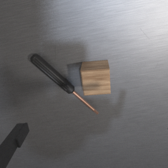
(1) Do you need to move left to be aligned with the screwdriver? Return JSON.
Solution: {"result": true}
(2) What is the projected distance from the fingertips to the screwdriver along the approach direction (m)? A rough figure will do. Return JSON.
Solution: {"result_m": 0.11}
(3) how far forward must the claw go to be level with the cube
I need it in m. A rough figure will do. Return JSON.
Solution: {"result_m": 0.09}
